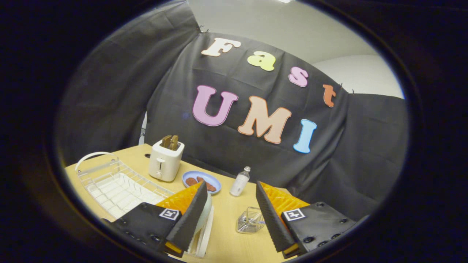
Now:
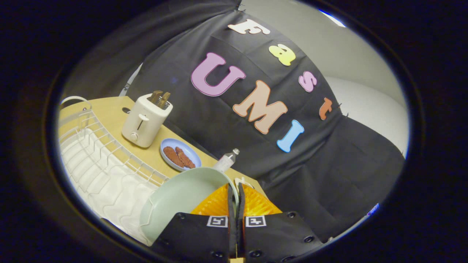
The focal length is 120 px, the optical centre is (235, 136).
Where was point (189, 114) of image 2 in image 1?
[203, 145]
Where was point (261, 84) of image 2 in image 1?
[255, 98]
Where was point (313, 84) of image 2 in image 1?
[306, 77]
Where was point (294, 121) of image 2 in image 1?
[303, 121]
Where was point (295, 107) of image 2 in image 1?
[298, 107]
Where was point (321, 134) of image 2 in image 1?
[336, 122]
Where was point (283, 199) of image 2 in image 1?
[321, 199]
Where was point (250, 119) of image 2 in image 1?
[258, 134]
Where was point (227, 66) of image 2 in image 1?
[218, 93]
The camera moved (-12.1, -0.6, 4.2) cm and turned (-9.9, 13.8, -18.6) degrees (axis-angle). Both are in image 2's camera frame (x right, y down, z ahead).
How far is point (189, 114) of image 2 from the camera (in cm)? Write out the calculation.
In image 1: (203, 145)
Lens distortion: too large to triangulate
Depth by eye ≈ 76.5 cm
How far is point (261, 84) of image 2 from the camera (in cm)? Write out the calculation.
In image 1: (255, 98)
Lens distortion: too large to triangulate
Depth by eye ≈ 81.5 cm
